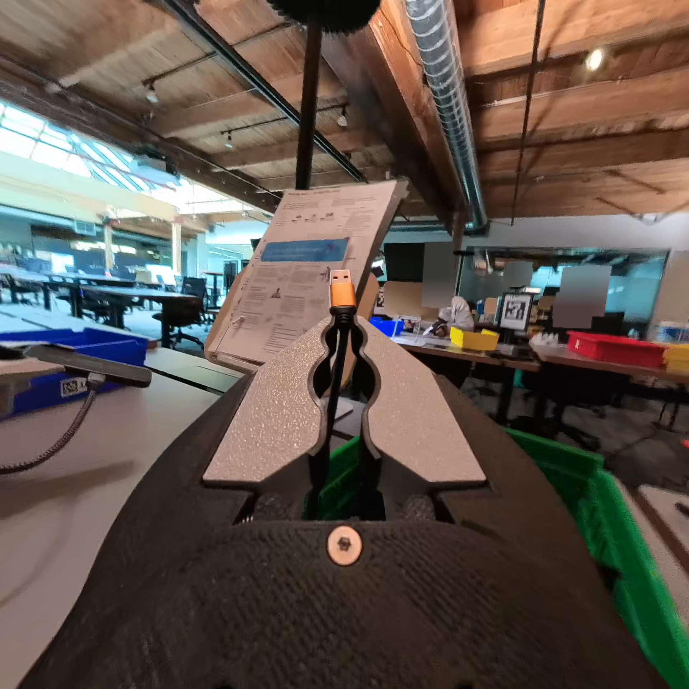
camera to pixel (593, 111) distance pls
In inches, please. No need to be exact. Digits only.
124
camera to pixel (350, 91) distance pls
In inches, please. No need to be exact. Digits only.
96
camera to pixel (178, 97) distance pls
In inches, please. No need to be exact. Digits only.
162
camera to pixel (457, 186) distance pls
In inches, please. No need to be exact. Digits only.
192
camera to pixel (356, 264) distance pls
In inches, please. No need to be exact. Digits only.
20
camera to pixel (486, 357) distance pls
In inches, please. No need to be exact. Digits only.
58
